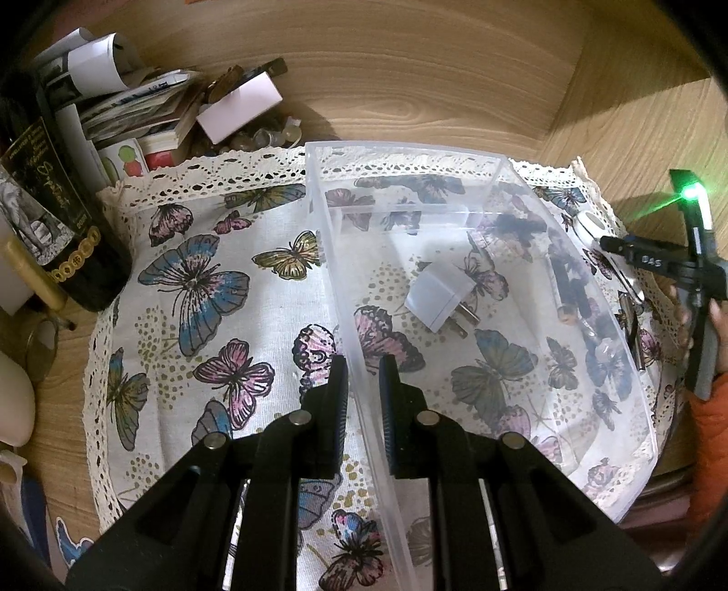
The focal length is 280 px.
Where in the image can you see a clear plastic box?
[591,363]

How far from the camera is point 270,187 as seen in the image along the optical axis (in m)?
0.222

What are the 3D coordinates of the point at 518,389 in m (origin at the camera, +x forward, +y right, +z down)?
(0.164, 0.107, 0.066)

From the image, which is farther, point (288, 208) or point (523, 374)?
point (288, 208)

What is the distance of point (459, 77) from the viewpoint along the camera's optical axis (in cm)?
25.9

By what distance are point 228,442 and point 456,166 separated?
22.2cm

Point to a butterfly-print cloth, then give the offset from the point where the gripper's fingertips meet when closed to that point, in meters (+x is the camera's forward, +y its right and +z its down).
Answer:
(219, 290), offset (0.041, -0.098, -0.037)

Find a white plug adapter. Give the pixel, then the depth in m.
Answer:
(438, 292), 0.150 m

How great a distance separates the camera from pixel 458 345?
0.177m

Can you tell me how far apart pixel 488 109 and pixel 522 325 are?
1.019 feet

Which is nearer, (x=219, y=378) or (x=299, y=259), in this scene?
(x=219, y=378)

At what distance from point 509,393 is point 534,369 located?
31 millimetres

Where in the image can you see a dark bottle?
[54,217]

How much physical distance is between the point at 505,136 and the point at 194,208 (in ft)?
1.403

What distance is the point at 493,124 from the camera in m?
0.325

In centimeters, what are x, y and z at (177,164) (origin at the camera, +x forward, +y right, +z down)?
(17.2, -15.1, -10.5)

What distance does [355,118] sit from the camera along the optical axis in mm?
287

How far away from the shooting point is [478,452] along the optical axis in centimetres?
6.6

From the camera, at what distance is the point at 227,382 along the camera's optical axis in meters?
0.142

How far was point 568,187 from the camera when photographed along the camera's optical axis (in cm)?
32.2

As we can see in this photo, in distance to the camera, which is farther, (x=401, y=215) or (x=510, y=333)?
(x=401, y=215)
